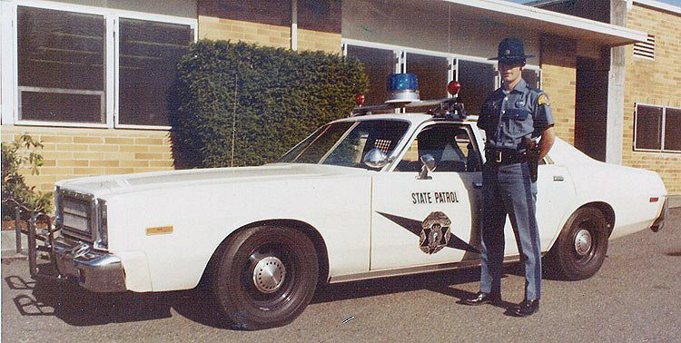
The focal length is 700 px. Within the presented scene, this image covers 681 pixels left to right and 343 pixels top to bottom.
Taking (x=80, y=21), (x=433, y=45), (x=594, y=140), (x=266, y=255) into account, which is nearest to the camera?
(x=266, y=255)

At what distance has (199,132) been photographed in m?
8.73

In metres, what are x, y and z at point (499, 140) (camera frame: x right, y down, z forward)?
(1.15, -0.23, 5.07)

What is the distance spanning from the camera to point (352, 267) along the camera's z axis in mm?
4719

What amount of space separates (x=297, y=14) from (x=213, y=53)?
214 cm

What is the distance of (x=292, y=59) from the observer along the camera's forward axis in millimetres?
9328

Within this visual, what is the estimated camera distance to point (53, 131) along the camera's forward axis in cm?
862

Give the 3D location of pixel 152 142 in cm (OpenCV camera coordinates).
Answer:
(-250, -39, 934)

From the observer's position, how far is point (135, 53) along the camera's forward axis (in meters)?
9.20

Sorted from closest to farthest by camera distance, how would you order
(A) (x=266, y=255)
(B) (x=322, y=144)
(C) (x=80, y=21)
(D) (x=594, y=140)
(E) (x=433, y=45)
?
(A) (x=266, y=255) < (B) (x=322, y=144) < (C) (x=80, y=21) < (E) (x=433, y=45) < (D) (x=594, y=140)

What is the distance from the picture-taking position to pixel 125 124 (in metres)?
9.15

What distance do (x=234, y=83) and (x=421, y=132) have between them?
4036 millimetres

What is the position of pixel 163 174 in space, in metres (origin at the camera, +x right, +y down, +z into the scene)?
(-1.23, 0.02, 4.90)

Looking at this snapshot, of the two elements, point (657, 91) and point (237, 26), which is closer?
point (237, 26)

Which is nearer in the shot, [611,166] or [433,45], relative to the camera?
[611,166]

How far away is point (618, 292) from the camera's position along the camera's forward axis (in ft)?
18.7

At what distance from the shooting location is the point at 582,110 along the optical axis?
52.8 feet

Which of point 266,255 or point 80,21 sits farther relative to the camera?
point 80,21

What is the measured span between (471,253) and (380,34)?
23.1 ft

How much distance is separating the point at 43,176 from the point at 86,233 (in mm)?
4737

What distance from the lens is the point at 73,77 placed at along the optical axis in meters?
8.82

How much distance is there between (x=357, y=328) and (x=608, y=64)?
1278 centimetres

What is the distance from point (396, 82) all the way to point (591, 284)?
240 centimetres
